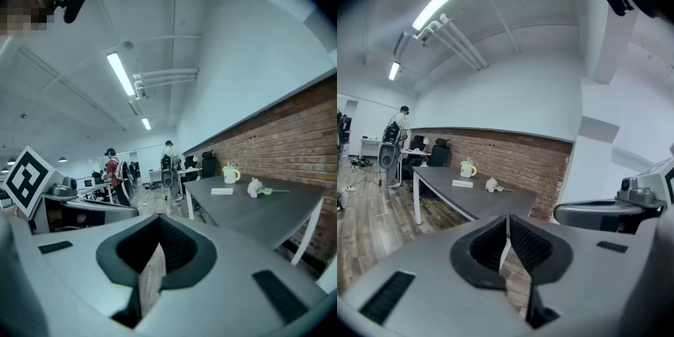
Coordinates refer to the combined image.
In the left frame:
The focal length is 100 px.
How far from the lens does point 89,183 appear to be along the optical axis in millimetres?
1933

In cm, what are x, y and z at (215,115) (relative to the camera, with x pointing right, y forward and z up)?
(82.2, 152.1, 89.9)

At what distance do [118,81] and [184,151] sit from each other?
3.419m

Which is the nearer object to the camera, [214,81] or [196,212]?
[214,81]

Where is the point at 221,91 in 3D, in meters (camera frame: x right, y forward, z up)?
(0.795, 1.164, 1.123)

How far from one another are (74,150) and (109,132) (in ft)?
6.913

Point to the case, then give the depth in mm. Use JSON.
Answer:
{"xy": [222, 191], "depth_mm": 713}

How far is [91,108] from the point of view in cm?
237.9

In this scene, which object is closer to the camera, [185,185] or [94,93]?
[185,185]

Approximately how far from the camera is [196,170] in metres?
2.613

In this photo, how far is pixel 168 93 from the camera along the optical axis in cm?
256.3

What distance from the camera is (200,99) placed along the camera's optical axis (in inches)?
72.61

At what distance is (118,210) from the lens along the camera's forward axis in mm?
110

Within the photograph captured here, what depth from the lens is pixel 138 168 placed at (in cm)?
500.6

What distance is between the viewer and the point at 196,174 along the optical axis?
2.532m

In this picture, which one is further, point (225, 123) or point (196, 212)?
point (196, 212)

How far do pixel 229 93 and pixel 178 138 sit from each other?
3.953 metres

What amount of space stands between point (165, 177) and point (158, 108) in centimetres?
261.1
